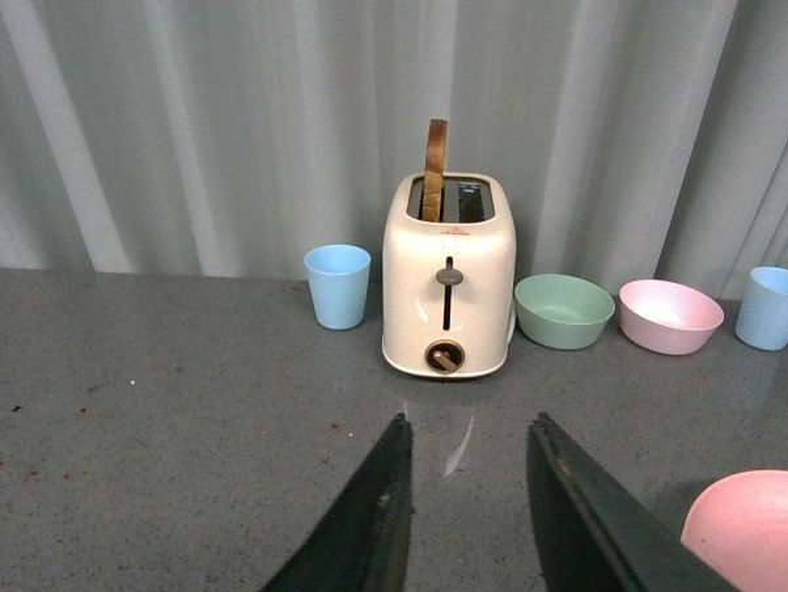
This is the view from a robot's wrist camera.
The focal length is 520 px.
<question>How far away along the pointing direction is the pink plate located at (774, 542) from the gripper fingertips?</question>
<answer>18.1 cm.</answer>
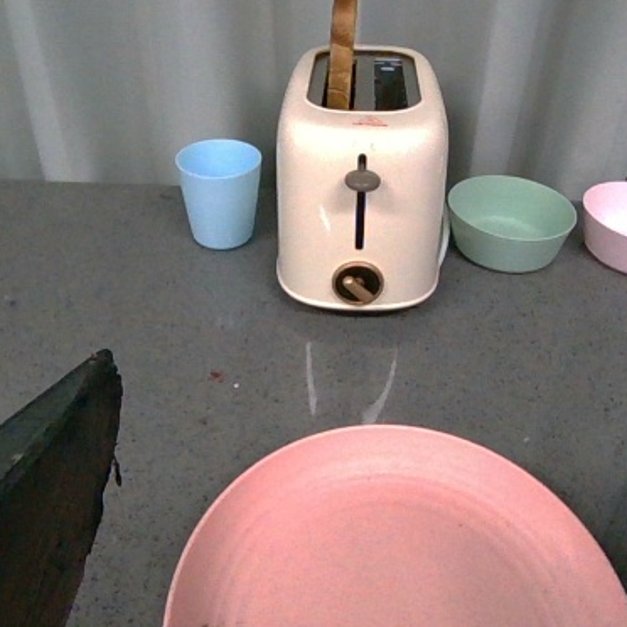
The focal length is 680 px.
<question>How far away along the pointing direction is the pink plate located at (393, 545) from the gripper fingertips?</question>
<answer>16.8 cm.</answer>
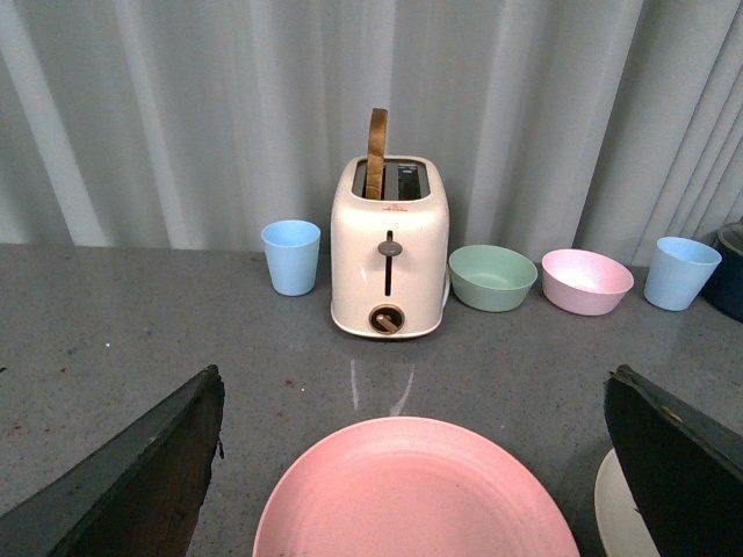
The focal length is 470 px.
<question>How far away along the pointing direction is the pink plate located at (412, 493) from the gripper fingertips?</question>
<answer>17.3 cm.</answer>
